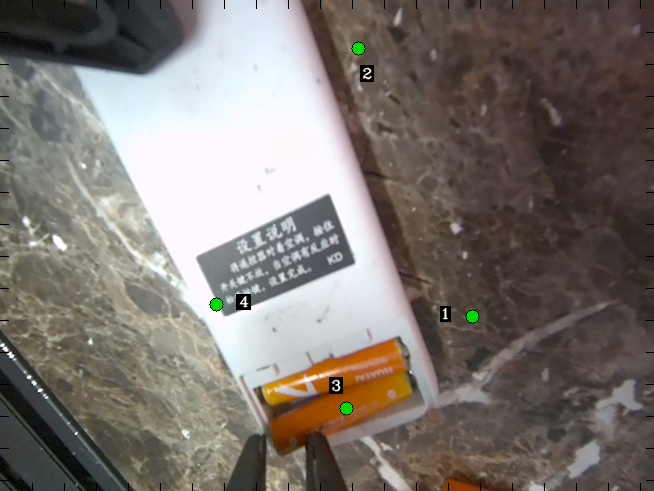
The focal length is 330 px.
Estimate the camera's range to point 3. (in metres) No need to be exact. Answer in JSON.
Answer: {"answer_m": 0.09}
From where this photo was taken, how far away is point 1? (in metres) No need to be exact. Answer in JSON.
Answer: {"answer_m": 0.11}
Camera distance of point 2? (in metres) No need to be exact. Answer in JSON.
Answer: {"answer_m": 0.09}
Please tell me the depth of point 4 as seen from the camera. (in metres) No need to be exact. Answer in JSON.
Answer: {"answer_m": 0.08}
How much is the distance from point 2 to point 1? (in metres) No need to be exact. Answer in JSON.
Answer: {"answer_m": 0.08}
